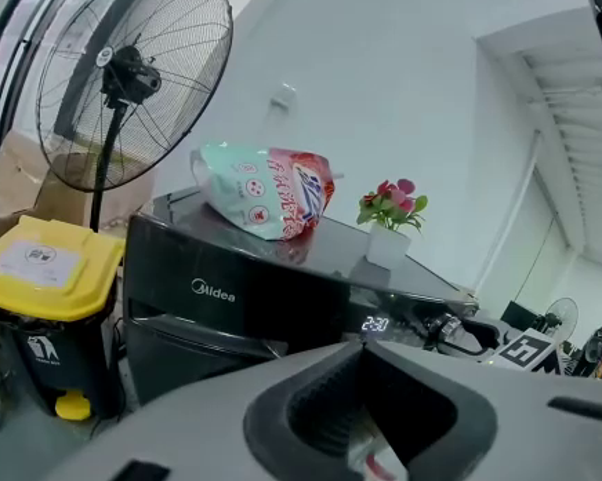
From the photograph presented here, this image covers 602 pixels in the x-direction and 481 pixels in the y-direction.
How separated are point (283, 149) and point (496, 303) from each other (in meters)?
3.18

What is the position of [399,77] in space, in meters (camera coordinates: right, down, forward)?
(0.458, -0.863, 0.834)

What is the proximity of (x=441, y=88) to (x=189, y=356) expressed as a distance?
151.8 cm

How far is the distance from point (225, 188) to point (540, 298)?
545.3 centimetres

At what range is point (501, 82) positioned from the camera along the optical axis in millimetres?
858

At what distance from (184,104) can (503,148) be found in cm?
202.3

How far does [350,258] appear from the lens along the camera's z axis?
32.8 centimetres

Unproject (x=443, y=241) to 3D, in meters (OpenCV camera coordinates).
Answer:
(0.987, 0.009, 1.225)

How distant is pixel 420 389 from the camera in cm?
5.5

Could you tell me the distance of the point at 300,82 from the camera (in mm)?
809

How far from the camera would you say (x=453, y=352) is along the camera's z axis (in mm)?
247

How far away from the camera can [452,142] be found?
3.248 feet

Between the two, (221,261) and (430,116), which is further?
(430,116)

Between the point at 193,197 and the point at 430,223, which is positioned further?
the point at 430,223

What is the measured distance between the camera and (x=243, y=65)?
0.76 m

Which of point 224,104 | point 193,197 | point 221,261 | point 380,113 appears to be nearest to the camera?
point 221,261

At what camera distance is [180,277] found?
0.21m
